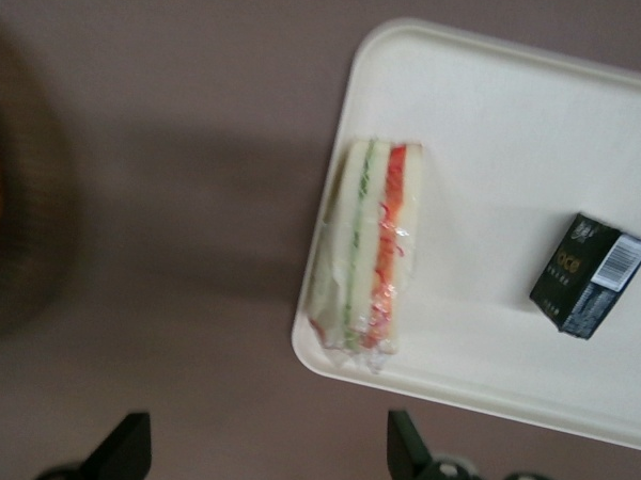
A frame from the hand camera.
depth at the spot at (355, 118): 288 mm.
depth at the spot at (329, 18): 275 mm.
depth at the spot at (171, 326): 354 mm.
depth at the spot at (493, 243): 304 mm.
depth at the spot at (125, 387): 378 mm.
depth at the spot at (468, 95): 278 mm.
